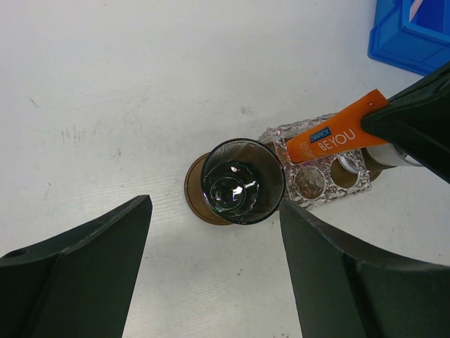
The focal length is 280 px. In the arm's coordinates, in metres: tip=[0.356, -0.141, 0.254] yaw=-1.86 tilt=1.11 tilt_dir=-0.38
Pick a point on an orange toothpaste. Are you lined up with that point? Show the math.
Orange toothpaste: pixel (339, 134)
Spot straight below the gripper: (190, 221)
Gap right in the picture ≈ 0.112 m
Gap up in the picture ≈ 0.067 m
Picture right, in the arm's axes = (cos(yaw), sin(yaw)) = (cos(-1.86), sin(-1.86)) = (-0.285, -0.958)
Picture up, in the arm's axes = (-sin(yaw), cos(yaw)) = (0.958, -0.285)
Move = gap right × picture right + gap up × picture up = 0.112 × (-0.285, -0.958) + 0.067 × (0.958, -0.285) = (0.032, -0.126) m
New position = tip + move = (0.356, -0.141) + (0.032, -0.126) = (0.388, -0.267) m
Length of the move = √(0.032² + (-0.126)²) = 0.130 m
Lined up (within 0.02 m)? 0.130 ≥ 0.02, so no
